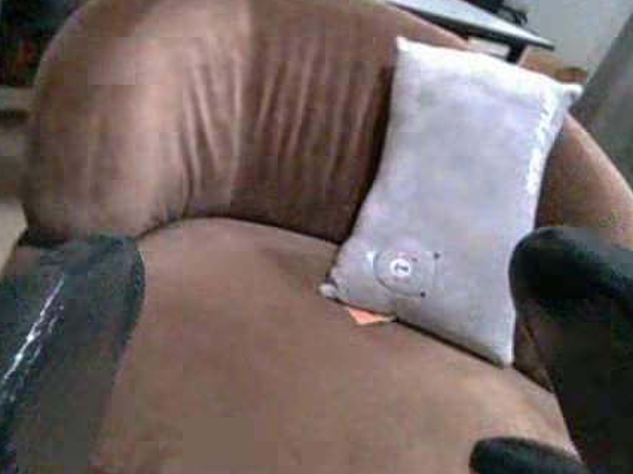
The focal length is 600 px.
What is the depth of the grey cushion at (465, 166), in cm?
86.5
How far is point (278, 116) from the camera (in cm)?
93.4
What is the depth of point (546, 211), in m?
0.899
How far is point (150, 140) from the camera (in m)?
0.783
